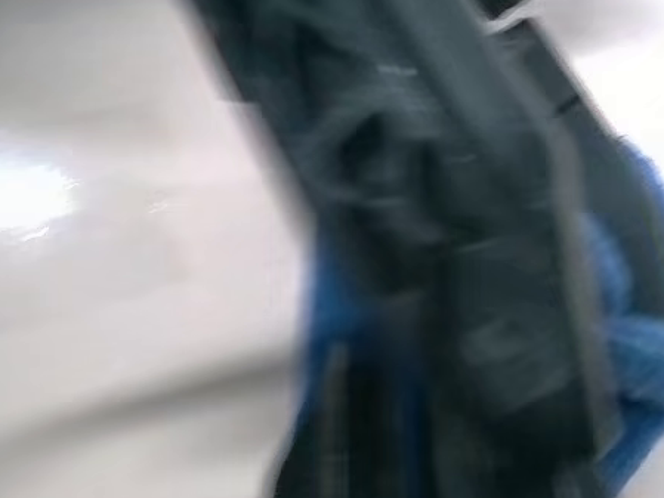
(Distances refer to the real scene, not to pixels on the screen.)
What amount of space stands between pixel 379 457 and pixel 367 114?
0.125 ft

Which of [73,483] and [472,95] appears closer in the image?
[472,95]

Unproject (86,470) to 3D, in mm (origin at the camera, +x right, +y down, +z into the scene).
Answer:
(-43, 39, 101)

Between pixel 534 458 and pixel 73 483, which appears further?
pixel 73 483

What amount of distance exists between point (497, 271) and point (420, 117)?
0.017m

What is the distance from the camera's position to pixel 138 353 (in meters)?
0.111

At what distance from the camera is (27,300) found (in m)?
0.116

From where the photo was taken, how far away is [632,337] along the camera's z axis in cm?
7.6

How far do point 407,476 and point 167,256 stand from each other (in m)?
0.075

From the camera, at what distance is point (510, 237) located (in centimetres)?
5.7

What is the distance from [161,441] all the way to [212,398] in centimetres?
1.1

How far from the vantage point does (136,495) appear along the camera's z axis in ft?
0.326

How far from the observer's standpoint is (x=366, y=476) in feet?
0.207

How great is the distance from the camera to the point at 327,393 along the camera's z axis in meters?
0.072

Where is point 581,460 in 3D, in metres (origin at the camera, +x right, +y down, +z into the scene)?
(0.026, 0.022, 0.058)

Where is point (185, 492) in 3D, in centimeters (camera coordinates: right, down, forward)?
(-2.6, 4.3, 10.0)

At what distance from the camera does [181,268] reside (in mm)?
120

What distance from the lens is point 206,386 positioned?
0.356 ft

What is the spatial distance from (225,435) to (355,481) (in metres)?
0.048

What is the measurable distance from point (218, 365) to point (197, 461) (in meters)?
0.018

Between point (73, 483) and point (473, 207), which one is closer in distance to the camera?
point (473, 207)
